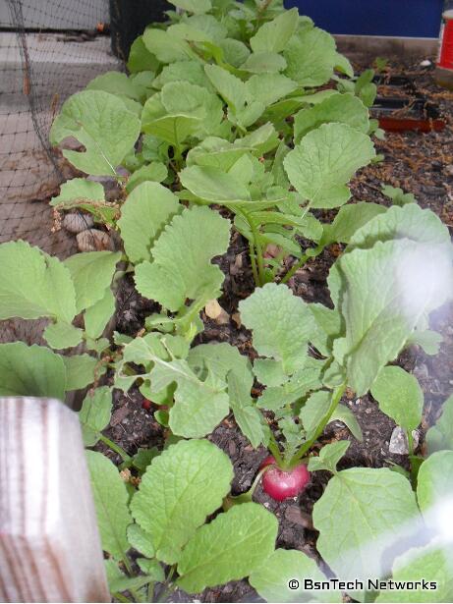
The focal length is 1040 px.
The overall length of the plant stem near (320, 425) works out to 63 mm.
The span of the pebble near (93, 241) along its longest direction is 37 mm.
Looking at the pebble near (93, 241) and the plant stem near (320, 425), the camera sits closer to the plant stem.
